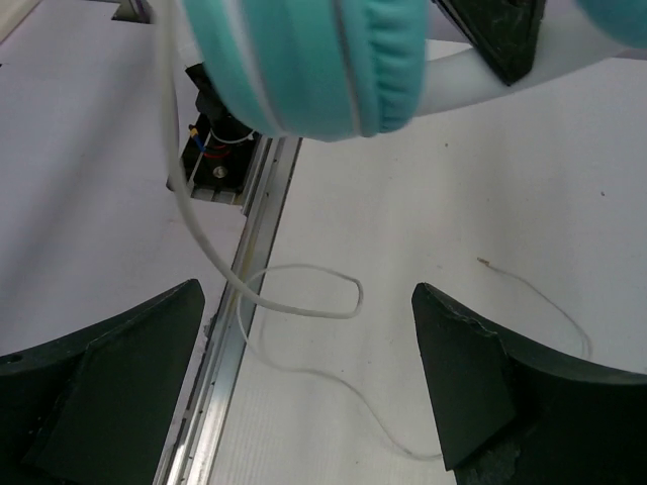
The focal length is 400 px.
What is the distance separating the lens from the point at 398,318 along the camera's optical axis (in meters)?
0.443

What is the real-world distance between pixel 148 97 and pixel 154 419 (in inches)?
25.06

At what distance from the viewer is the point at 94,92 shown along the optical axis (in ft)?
2.081

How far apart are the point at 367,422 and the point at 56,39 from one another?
0.820 meters

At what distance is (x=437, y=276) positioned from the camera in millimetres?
469

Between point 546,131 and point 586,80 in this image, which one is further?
point 586,80

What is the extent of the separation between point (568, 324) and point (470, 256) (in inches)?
5.07

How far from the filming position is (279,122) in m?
0.107

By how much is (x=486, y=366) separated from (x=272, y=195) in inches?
18.47

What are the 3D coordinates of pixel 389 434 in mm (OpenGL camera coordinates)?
(64, -182, -385)

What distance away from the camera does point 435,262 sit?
47.8 centimetres

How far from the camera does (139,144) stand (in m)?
0.576

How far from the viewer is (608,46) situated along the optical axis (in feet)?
0.593

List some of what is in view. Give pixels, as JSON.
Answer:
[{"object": "thin white cable", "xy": [187, 203]}]

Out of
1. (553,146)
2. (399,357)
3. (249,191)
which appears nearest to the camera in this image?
(399,357)

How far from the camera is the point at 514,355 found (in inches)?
3.22

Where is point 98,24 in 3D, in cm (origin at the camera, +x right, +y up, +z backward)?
(-41.7, 41.5, -72.4)
